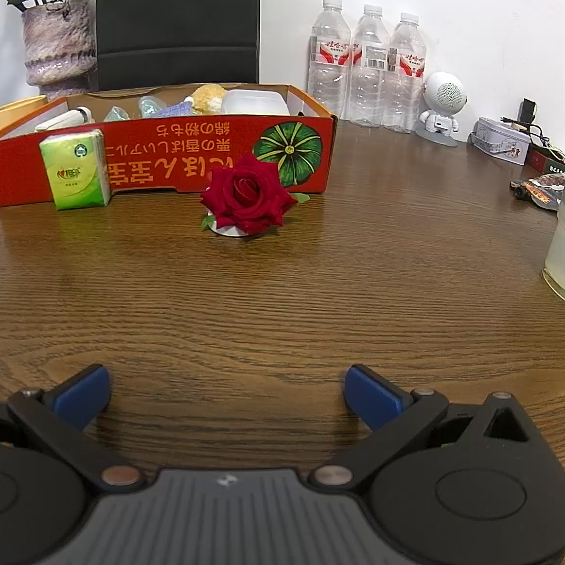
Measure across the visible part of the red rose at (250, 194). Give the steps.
Actual span ≈ 5.0 cm
Opposite edges: (214, 215), (279, 179)
Apparent span = √((279 − 214)² + (215 − 179)²) = 74 px
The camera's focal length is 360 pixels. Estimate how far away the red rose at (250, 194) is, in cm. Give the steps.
Depth = focal length × actual span ÷ apparent span = 360 × 5.0 ÷ 74 = 24.3 cm
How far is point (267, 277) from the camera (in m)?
0.216
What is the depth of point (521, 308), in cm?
19.2
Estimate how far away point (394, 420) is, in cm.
7.3
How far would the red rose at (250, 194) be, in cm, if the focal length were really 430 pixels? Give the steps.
Depth = focal length × actual span ÷ apparent span = 430 × 5.0 ÷ 74 = 29.1 cm
